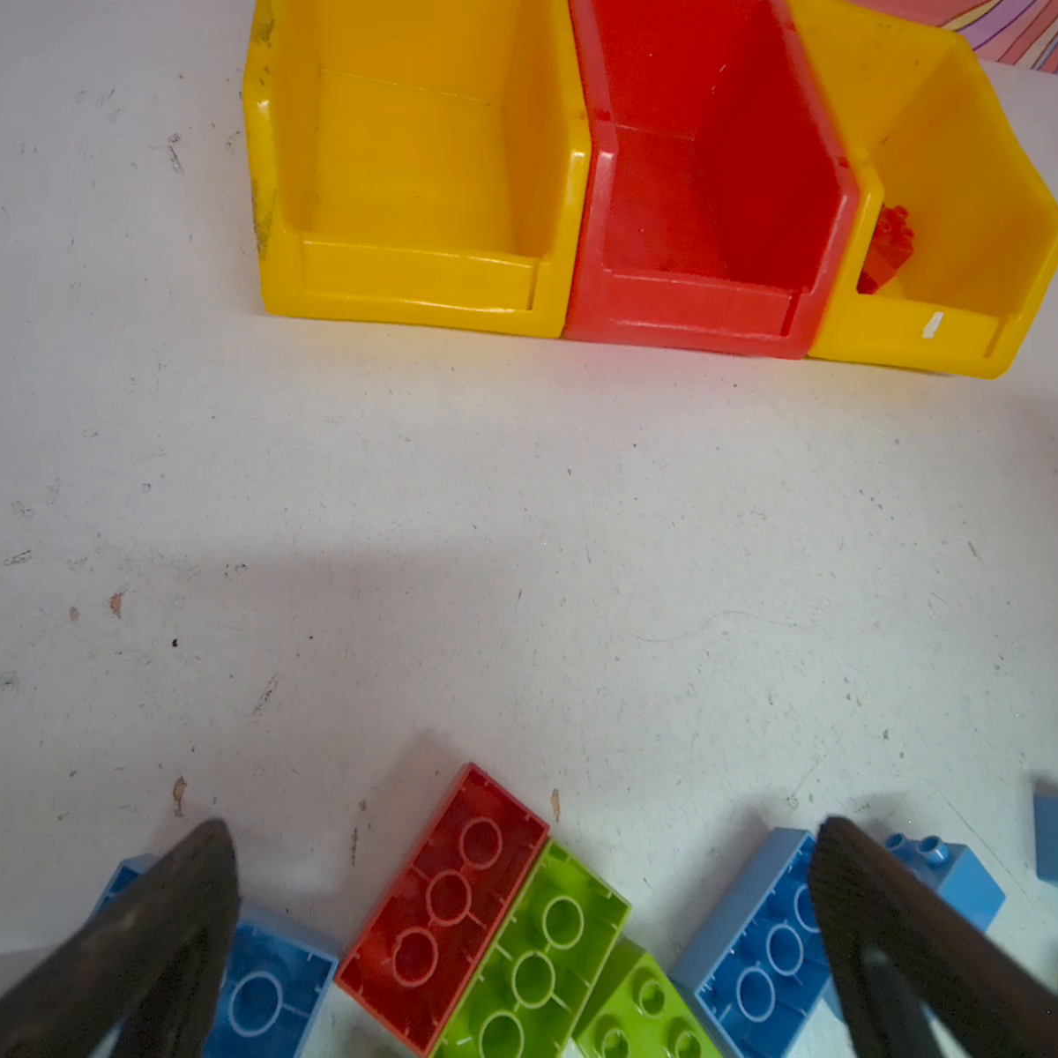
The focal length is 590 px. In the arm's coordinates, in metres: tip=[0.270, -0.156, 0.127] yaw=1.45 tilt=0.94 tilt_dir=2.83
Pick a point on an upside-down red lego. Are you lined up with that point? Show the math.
Upside-down red lego: pixel (446, 902)
Spot straight below the gripper: (435, 844)
Error right in the image ≈ 0.004 m
Error up in the image ≈ -0.015 m
Image right, in the arm's axes = (cos(yaw), sin(yaw)) = (cos(1.45), sin(1.45)) = (0.121, 0.993)
Image up, in the arm's axes = (-sin(yaw), cos(yaw)) = (-0.993, 0.121)
Move = error right × image right + error up × image up = 0.004 × (0.121, 0.993) + (-0.015) × (-0.993, 0.121) = (0.015, 0.002) m
Goal = tip + move = (0.270, -0.156) + (0.015, 0.002) = (0.285, -0.154) m
Distance to move = √(0.015² + 0.002²) = 0.015 m
Lined up (within 0.02 m)? 0.015 < 0.02, so yes
